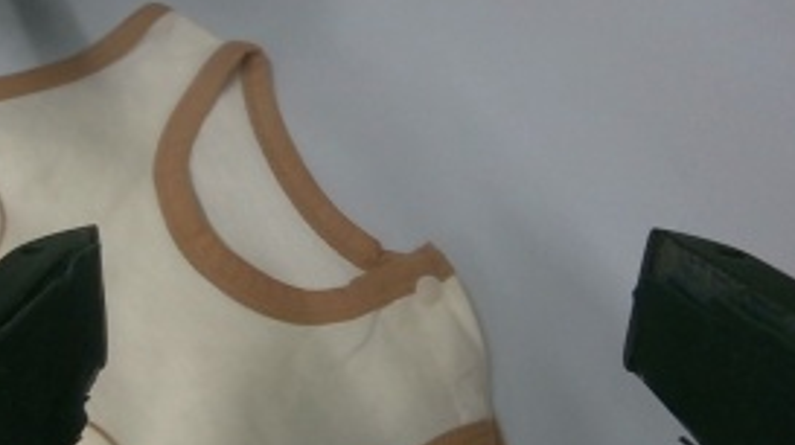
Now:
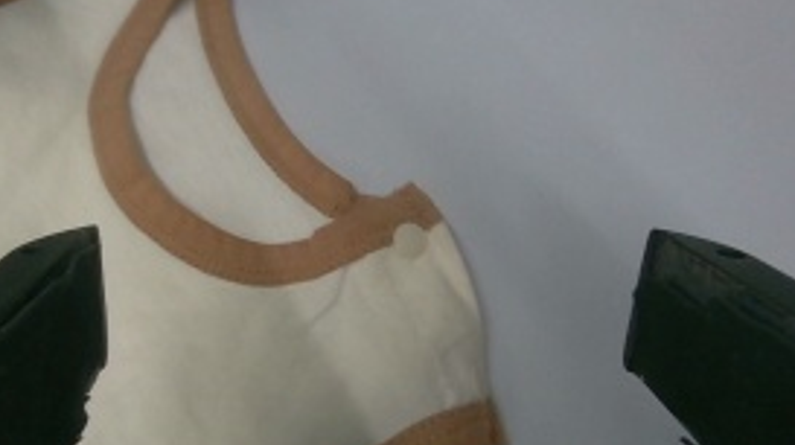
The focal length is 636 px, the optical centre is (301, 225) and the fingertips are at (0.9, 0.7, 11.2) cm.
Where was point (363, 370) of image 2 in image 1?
[392, 395]
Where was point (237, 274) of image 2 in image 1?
[285, 315]
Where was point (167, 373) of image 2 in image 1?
[232, 396]
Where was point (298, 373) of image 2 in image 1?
[338, 397]
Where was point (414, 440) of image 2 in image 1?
out of view
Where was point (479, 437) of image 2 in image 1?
out of view
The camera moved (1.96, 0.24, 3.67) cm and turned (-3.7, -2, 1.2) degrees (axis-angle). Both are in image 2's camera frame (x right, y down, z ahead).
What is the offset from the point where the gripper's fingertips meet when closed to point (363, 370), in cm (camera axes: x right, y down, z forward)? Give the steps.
Match in image 1: (392, 395)
Lens distortion: small
Without the rotation = (392, 395) rotated by (3.7, 2, -1.2) degrees = (416, 350)
Disparity in x = 416 - 363 = 53 px
Pixels from centre = 416 - 301 = 115 px
Depth = (focal length * move right - pixels from centre * move ahead) / disparity = (636 * 1.96 - 115 * 3.67) / 53 = (1246.56 - 422.05) / 53 = 824.51 / 53 = 15.6 cm
Right of the camera = (x - centre x) * depth / focal length = (363 - 301) * 15.6 / 636 = 1.5 cm
Down from the camera = (y - centre y) * depth / focal length = (370 - 225) * 15.6 / 636 = 3.6 cm
Offset = (right, down, depth) - fingertips = (1.5, 3.6, 15.6) - (0.9, 0.7, 11.2) = (0.6, 2.9, 4.4) cm
Between the fingers? no
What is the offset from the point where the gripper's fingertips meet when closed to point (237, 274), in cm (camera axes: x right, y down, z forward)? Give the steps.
Match in image 1: (285, 315)
Lens distortion: small
Without the rotation = (285, 315) rotated by (3.7, 2, -1.2) degrees = (309, 273)
Disparity in x = 309 - 237 = 72 px
Pixels from centre = 309 - 301 = 8 px
Depth = (focal length * move right - pixels from centre * move ahead) / disparity = (636 * 1.96 - 8 * 3.67) / 72 = (1246.56 - 29.36) / 72 = 1217.2 / 72 = 16.9 cm
Right of the camera = (x - centre x) * depth / focal length = (237 - 301) * 16.9 / 636 = -1.7 cm
Down from the camera = (y - centre y) * depth / focal length = (274 - 225) * 16.9 / 636 = 1.3 cm
Offset = (right, down, depth) - fingertips = (-1.7, 1.3, 16.9) - (0.9, 0.7, 11.2) = (-2.6, 0.6, 5.7) cm
Between the fingers? no
